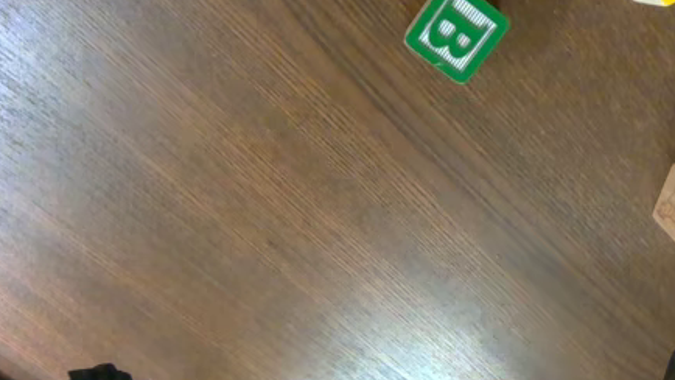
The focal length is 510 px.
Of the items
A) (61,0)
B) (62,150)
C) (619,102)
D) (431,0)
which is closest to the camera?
(431,0)

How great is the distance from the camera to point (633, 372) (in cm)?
27.7

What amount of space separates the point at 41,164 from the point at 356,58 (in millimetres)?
179

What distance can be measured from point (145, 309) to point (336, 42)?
0.647 ft

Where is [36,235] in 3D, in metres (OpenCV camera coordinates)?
(-0.171, 0.027, 0.302)

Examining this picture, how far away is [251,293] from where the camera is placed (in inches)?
11.62

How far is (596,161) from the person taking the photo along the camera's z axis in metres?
0.232

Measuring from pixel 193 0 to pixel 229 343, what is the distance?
0.195 meters

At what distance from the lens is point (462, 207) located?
0.253m

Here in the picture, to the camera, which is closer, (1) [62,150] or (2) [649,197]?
(2) [649,197]

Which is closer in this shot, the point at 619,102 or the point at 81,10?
the point at 619,102

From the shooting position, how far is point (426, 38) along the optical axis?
0.638 feet

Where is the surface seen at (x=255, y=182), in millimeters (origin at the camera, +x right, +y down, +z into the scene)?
(-41, -3, 266)

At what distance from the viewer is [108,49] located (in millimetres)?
250

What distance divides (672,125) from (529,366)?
0.155m

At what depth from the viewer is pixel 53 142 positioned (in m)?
0.275

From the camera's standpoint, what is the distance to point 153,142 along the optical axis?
0.266 metres

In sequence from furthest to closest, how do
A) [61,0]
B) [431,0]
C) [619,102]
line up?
[61,0], [619,102], [431,0]

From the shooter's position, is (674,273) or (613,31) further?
(674,273)

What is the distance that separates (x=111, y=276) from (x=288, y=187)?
0.126m

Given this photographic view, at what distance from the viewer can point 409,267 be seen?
27.1 cm

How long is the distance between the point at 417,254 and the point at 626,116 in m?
0.121

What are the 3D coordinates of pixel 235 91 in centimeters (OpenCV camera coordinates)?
(-4.8, -4.7, 24.8)
